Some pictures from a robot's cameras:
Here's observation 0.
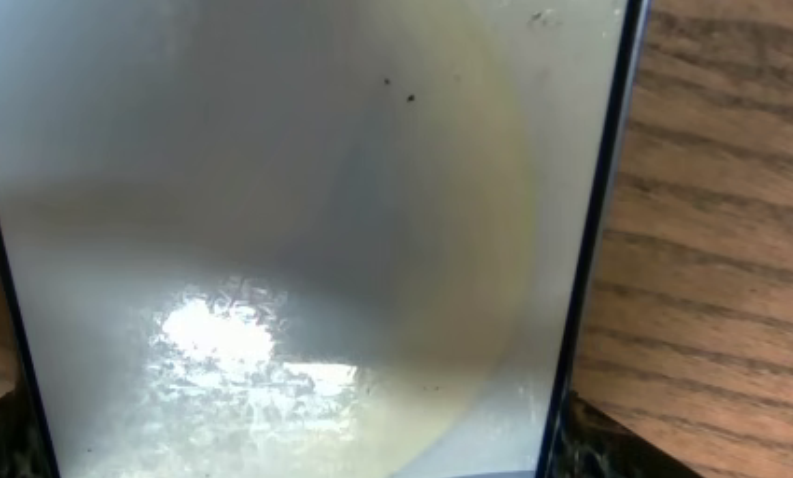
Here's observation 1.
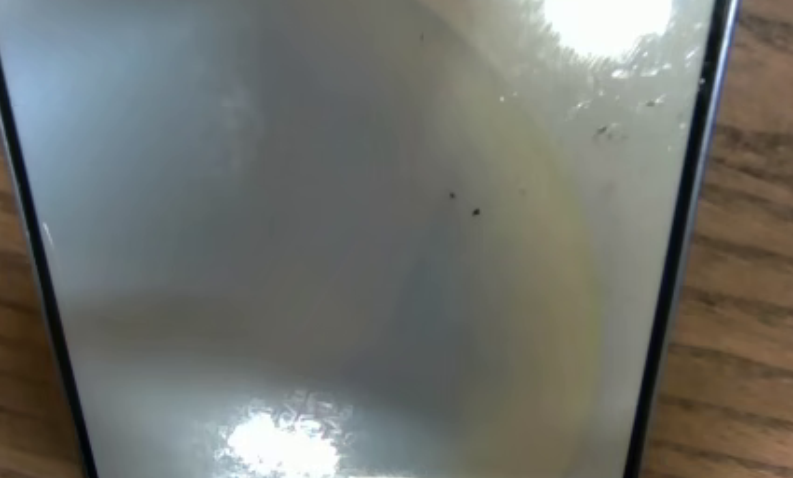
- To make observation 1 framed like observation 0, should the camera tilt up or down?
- down
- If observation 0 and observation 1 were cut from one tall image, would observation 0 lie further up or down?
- down
